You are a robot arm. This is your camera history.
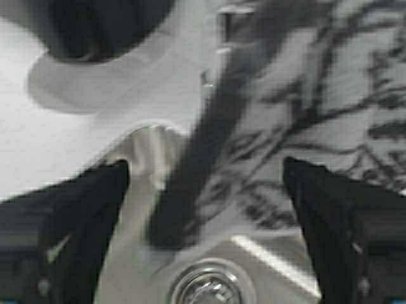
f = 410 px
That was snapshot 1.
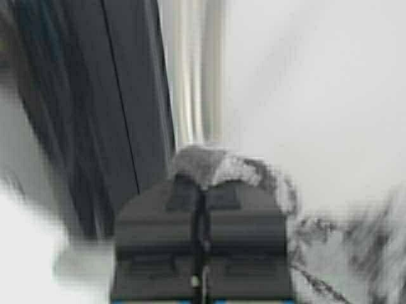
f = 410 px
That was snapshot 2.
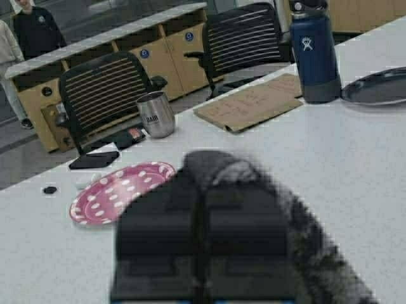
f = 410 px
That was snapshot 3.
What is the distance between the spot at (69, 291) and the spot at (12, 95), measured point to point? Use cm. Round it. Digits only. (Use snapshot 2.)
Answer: 31
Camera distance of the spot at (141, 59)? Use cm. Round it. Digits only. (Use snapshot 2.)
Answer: 44
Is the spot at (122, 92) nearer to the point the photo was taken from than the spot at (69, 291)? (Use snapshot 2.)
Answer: yes
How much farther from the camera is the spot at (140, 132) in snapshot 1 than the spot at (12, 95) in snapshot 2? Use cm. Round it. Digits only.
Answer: 9
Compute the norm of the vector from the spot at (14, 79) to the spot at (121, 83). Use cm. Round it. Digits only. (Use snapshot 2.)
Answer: 10
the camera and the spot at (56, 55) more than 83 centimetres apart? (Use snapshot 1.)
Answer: no
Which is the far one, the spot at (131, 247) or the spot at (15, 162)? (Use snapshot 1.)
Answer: spot at (131, 247)
